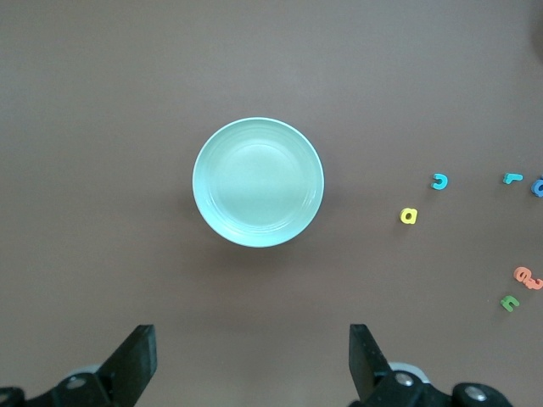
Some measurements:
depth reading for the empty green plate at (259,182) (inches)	20.2
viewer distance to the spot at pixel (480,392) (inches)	3.7
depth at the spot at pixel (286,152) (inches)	19.7
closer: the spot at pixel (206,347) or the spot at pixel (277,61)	spot at pixel (277,61)
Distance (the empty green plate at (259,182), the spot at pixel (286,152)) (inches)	2.5
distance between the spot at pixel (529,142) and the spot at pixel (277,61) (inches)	16.4
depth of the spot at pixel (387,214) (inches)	21.1
